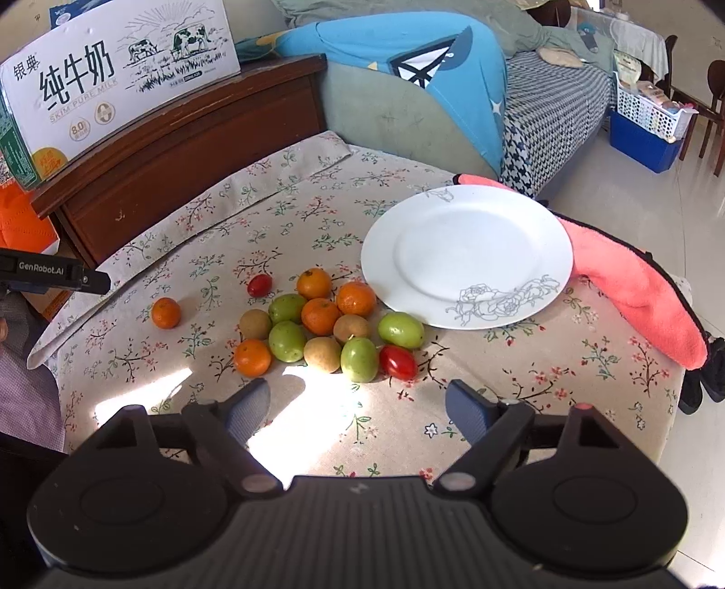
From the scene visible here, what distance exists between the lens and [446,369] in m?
0.244

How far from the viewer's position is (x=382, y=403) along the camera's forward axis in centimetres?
23.4

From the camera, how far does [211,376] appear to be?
0.268 meters

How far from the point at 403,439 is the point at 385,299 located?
4.72 inches

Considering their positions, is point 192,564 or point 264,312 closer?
point 192,564

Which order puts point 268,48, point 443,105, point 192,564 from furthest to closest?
point 268,48 → point 443,105 → point 192,564

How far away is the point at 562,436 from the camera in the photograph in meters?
0.067

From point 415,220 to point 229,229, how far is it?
9.60 inches

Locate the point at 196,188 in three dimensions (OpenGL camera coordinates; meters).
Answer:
(-0.235, 0.170, -0.432)

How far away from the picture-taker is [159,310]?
299 millimetres

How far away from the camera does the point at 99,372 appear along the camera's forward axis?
0.921 feet

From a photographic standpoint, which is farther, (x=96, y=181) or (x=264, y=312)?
(x=96, y=181)

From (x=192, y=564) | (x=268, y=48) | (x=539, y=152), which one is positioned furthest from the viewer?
(x=539, y=152)

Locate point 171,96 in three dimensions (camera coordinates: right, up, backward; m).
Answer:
(-0.271, 0.303, -0.365)

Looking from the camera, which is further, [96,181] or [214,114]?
[214,114]

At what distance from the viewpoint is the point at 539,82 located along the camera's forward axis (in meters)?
0.727

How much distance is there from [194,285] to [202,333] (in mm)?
76

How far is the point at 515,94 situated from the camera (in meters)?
0.574

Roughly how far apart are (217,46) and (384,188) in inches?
13.95

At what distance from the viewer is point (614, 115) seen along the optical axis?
1104 mm

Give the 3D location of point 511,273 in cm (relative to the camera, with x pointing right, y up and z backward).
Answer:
(13.9, 2.8, -28.3)

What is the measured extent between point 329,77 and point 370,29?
0.429ft

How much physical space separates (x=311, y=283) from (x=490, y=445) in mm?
243
